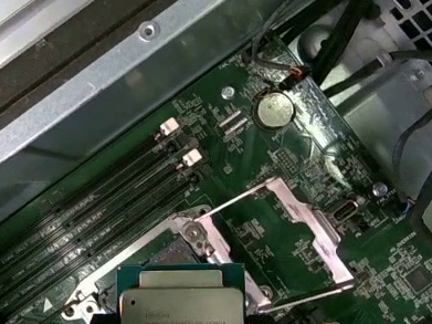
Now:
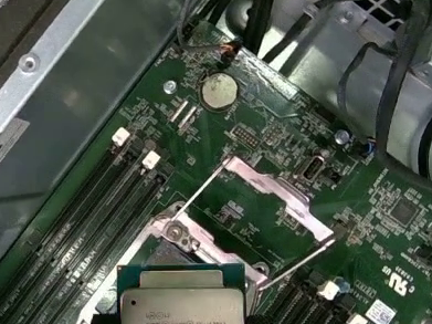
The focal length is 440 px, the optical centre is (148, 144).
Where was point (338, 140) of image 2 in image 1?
[375, 192]
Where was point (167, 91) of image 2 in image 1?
[224, 96]
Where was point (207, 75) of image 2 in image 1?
[267, 92]
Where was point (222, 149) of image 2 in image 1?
[260, 167]
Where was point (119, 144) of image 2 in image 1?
[166, 133]
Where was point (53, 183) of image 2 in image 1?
[90, 151]
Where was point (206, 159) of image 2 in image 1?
[242, 172]
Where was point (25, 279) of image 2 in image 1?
[36, 236]
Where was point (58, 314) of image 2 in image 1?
[57, 278]
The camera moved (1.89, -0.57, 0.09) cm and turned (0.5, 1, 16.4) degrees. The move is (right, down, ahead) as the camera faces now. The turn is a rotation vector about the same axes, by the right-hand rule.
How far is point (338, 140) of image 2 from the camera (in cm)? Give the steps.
In image 1: (375, 192)
Lens distortion: small
Without the rotation = (375, 192) rotated by (-0.5, -1, -16.4) degrees = (370, 131)
Disparity in x = 370 − 338 = 32 px
Pixels from centre = 370 − 148 = 222 px
Depth = (focal length × move right − pixels from centre × move ahead) / disparity = (440 × 1.89 − 222 × 0.09) / 32 = (831.6 − 19.98) / 32 = 811.62 / 32 = 25.4 cm
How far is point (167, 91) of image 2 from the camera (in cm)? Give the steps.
In image 1: (224, 96)
Lens distortion: small
Without the rotation = (224, 96) rotated by (-0.5, -1, -16.4) degrees = (200, 82)
Disparity in x = 200 − 167 = 33 px
Pixels from centre = 200 − 148 = 52 px
Depth = (focal length × move right − pixels from centre × move ahead) / disparity = (440 × 1.89 − 52 × 0.09) / 33 = (831.6 − 4.68) / 33 = 826.92 / 33 = 25.1 cm
